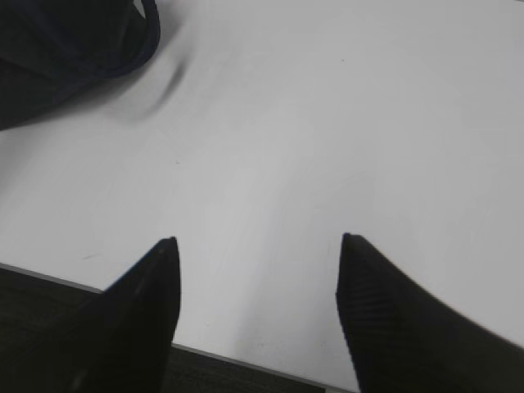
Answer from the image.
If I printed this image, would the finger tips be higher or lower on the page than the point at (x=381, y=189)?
lower

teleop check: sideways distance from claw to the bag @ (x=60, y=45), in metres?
left: 0.175 m

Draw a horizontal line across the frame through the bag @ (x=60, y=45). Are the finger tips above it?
no

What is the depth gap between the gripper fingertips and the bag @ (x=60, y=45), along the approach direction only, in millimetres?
291 mm

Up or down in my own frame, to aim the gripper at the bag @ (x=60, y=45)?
up

